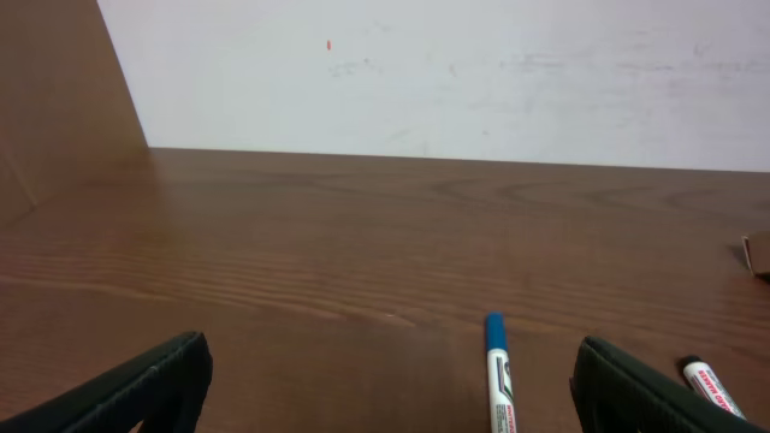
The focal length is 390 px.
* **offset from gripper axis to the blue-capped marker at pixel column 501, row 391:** right: 7.3 cm, down: 13.7 cm
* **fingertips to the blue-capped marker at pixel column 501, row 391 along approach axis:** 10.4 cm
